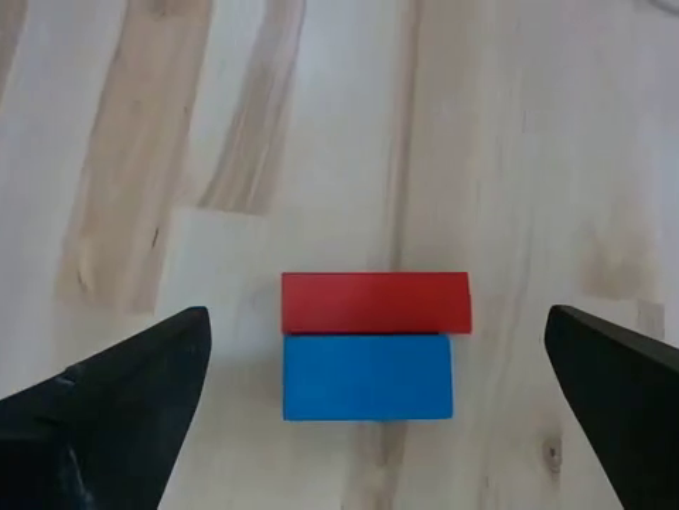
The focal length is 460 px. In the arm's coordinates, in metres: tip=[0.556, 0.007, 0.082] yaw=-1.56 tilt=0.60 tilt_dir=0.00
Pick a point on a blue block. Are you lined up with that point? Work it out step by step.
Blue block: pixel (367, 376)
Spot straight below the gripper: (374, 341)
Gap right in the picture ~ -0.002 m
Gap up in the picture ~ -0.012 m
Picture right, in the arm's axes = (cos(yaw), sin(yaw)) = (cos(-1.56), sin(-1.56)) = (0.011, -1.000)
Picture up, in the arm's axes = (-sin(yaw), cos(yaw)) = (1.000, 0.011)
Move = gap right * picture right + gap up * picture up = -0.002 * (0.011, -1.000) + (-0.012) * (1.000, 0.011) = (-0.012, 0.002) m
Target = tip + move = (0.556, 0.007) + (-0.012, 0.002) = (0.544, 0.009) m
Length of the move = sqrt((-0.012)**2 + 0.002**2) = 0.012 m
Lined up (within 0.02 m)? 0.012 < 0.02, so yes
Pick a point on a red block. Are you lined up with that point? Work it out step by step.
Red block: pixel (376, 301)
Spot straight below the gripper: (374, 341)
Gap right in the picture ~ 0.002 m
Gap up in the picture ~ 0.016 m
Picture right, in the arm's axes = (cos(yaw), sin(yaw)) = (cos(-1.56), sin(-1.56)) = (0.011, -1.000)
Picture up, in the arm's axes = (-sin(yaw), cos(yaw)) = (1.000, 0.011)
Move = gap right * picture right + gap up * picture up = 0.002 * (0.011, -1.000) + 0.016 * (1.000, 0.011) = (0.016, -0.002) m
Target = tip + move = (0.556, 0.007) + (0.016, -0.002) = (0.572, 0.005) m
Length of the move = sqrt(0.016**2 + (-0.002)**2) = 0.016 m
Lined up (within 0.02 m)? 0.016 < 0.02, so yes
